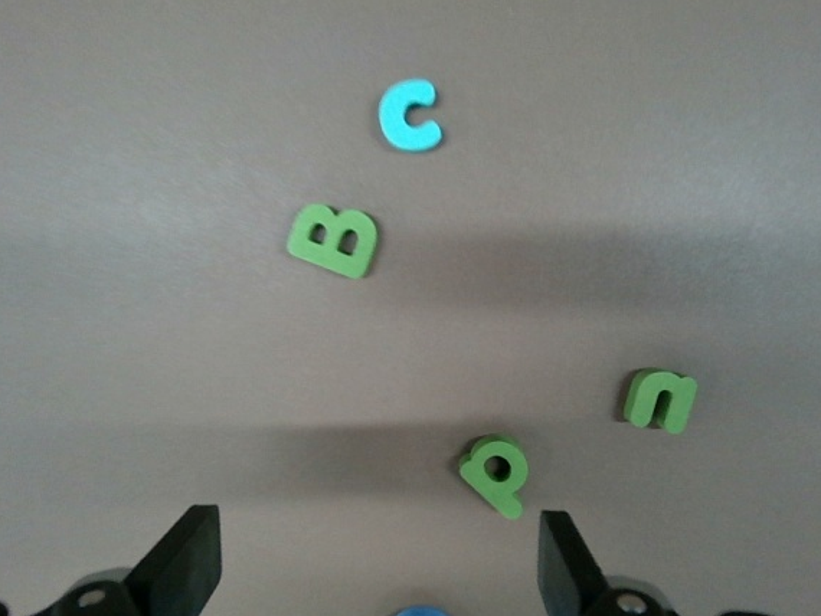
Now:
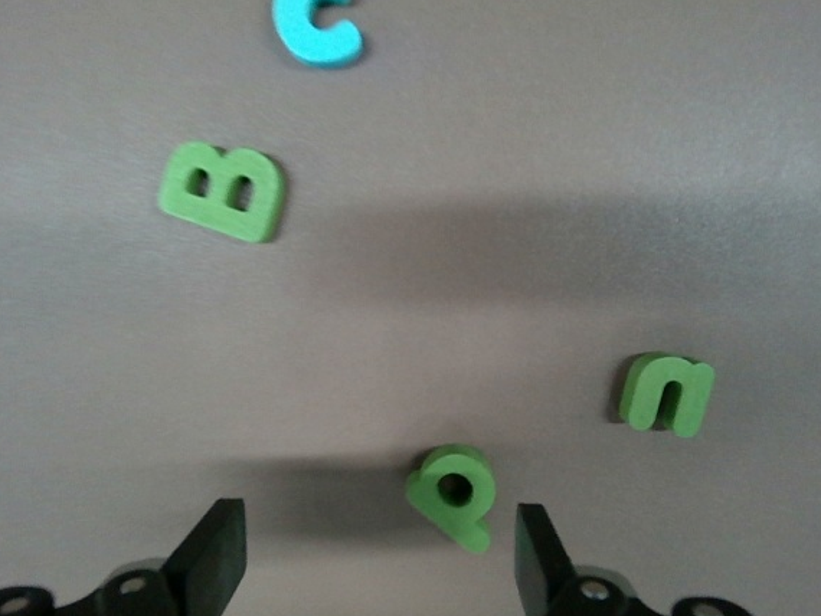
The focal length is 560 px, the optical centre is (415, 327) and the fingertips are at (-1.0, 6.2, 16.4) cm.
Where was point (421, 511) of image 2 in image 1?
[471, 484]
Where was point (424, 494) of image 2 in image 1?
[473, 471]
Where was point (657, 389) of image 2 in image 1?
[653, 396]
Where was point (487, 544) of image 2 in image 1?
[520, 512]
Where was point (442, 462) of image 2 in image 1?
[488, 447]
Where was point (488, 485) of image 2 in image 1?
[523, 466]
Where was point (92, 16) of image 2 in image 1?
[244, 110]
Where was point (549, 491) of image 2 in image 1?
[568, 474]
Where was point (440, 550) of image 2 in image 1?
[483, 516]
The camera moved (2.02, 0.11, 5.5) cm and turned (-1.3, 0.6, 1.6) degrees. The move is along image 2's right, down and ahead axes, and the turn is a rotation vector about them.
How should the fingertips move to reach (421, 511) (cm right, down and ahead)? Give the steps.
In image 1: (471, 484)
Lens distortion: small
Without the rotation = (471, 484) rotated by (1.3, -0.6, -1.6) degrees = (469, 469)
Disparity in x = 469 - 421 = 48 px
Pixels from centre = 469 - 415 = 54 px
Depth = (focal length × move right - pixels from centre × move ahead) / disparity = (560 × 2.02 - 54 × 5.5) / 48 = (1131.2 - 297) / 48 = 834.2 / 48 = 17.4 cm
Right of the camera = (x - centre x) × depth / focal length = (421 - 415) × 17.4 / 560 = 0.2 cm
Down from the camera = (y - centre y) × depth / focal length = (511 - 327) × 17.4 / 560 = 5.7 cm
Offset = (right, down, depth) - fingertips = (0.2, 5.7, 17.4) - (-1.0, 6.2, 16.4) = (1.2, -0.5, 1.0) cm
Between the fingers? maybe
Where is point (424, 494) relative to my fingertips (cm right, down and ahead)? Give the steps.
In image 1: (473, 471)
Lens distortion: small
Without the rotation = (473, 471) rotated by (1.3, -0.6, -1.6) degrees = (471, 456)
Disparity in x = 471 - 424 = 47 px
Pixels from centre = 471 - 415 = 56 px
Depth = (focal length × move right - pixels from centre × move ahead) / disparity = (560 × 2.02 - 56 × 5.5) / 47 = (1131.2 - 308) / 47 = 823.2 / 47 = 17.5 cm
Right of the camera = (x - centre x) × depth / focal length = (424 - 415) × 17.5 / 560 = 0.3 cm
Down from the camera = (y - centre y) × depth / focal length = (494 - 327) × 17.5 / 560 = 5.2 cm
Offset = (right, down, depth) - fingertips = (0.3, 5.2, 17.5) - (-1.0, 6.2, 16.4) = (1.3, -1.0, 1.1) cm
Between the fingers? maybe
